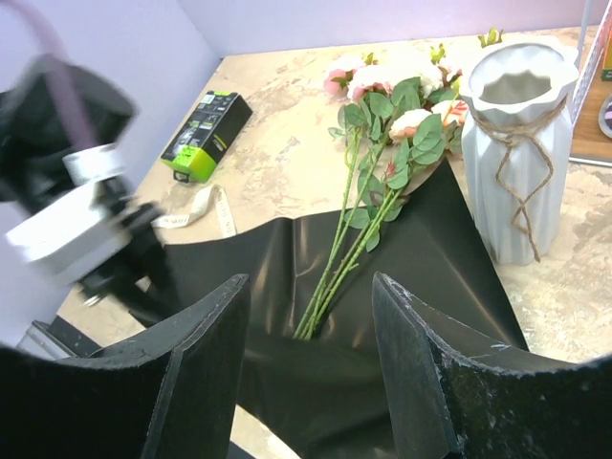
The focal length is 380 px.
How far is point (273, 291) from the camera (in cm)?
53.6
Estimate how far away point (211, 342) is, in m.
0.09
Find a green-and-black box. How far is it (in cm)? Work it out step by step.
Position in the image: (222, 114)
Endpoints: (176, 179), (236, 94)
Apparent size = √((236 - 176)² + (179 - 94)²) = 104 px
Real size ≈ 20.3 cm
Distance from the camera = focal length · real size / apparent size = 380 · 20.3 / 104 = 74.2 cm
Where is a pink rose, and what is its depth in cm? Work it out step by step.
Position in the image: (340, 71)
Endpoints: (326, 91), (354, 56)
Apparent size = √((354 - 326)² + (91 - 56)²) = 45 px
Real size ≈ 7.4 cm
Distance from the camera = focal length · real size / apparent size = 380 · 7.4 / 45 = 62.5 cm
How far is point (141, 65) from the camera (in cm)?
80.7
